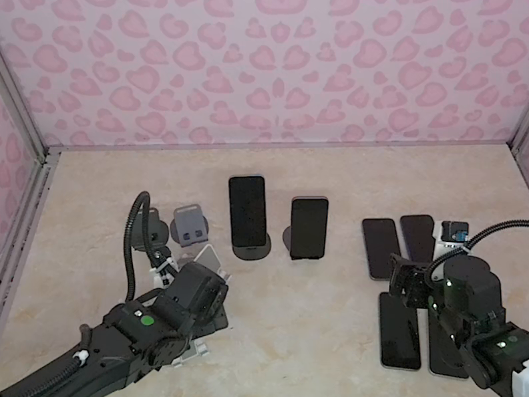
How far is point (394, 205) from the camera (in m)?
1.120
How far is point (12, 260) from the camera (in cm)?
105.4
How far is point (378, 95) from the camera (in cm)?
115.9
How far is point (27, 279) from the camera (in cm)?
100.4
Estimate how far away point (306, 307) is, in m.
0.967
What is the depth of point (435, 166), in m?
1.200
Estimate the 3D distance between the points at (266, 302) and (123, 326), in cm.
43.7
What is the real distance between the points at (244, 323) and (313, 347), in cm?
13.4
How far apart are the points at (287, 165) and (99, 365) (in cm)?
76.1
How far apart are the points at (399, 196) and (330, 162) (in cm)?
17.9
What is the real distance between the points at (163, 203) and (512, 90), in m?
0.845
